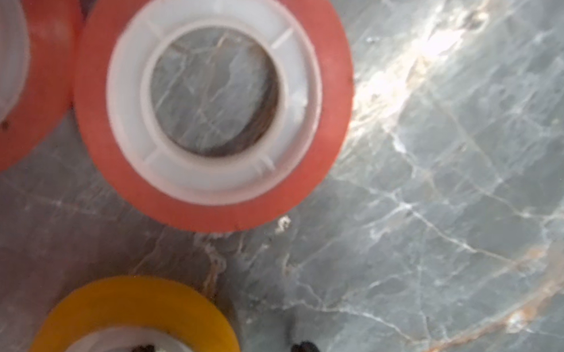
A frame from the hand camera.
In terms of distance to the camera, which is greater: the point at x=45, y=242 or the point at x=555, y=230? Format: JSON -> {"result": "point at x=555, y=230"}
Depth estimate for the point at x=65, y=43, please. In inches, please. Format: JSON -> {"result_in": 2.5}
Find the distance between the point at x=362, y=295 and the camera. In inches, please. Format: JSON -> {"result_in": 4.1}
